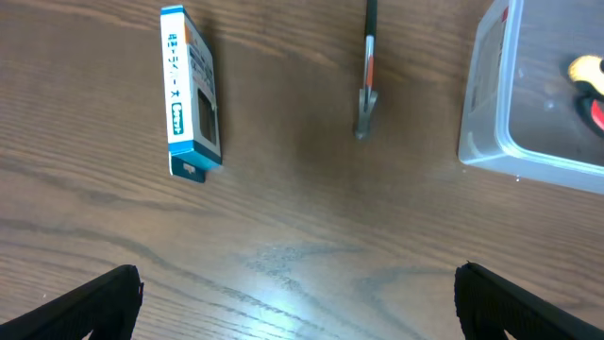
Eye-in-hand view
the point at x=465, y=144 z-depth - 12 inches
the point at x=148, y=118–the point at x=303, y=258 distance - 9 inches
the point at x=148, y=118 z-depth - 13 inches
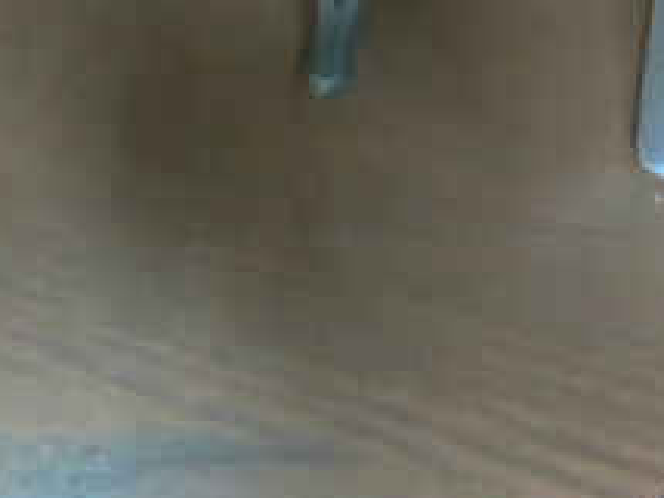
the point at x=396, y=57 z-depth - 13 inches
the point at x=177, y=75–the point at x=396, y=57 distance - 3 inches
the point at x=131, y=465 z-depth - 12 inches
